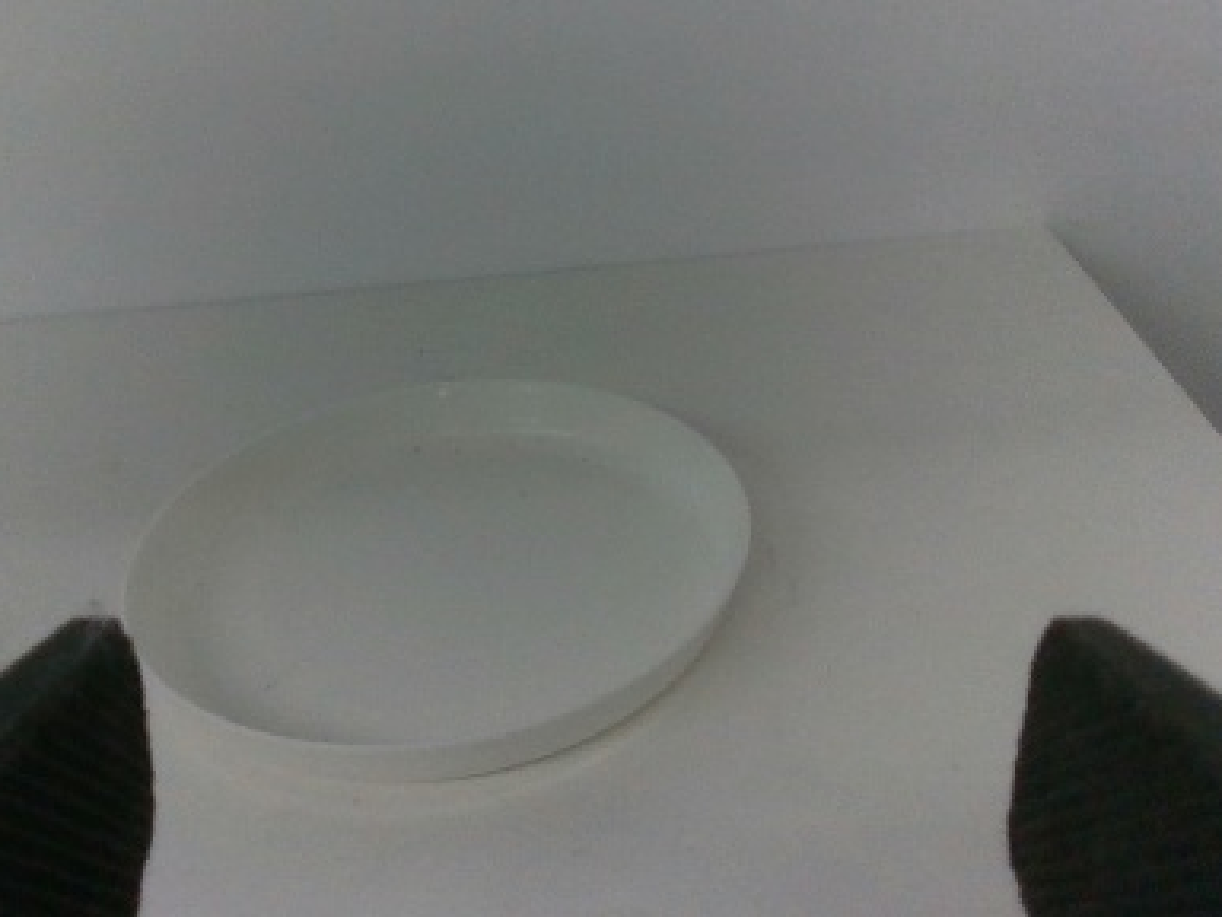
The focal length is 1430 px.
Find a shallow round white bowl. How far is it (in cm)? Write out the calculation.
Location: (431, 584)
Edges: (128, 581), (736, 581)
Apparent span = 736 - 128 = 608 px
Physical span ≈ 18.0 cm
Distance from the camera = focal length * physical span / apparent span = 1430 * 18.0 / 608 = 42.3 cm
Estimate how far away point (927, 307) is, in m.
0.581
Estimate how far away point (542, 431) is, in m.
0.509
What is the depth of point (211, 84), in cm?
61.2
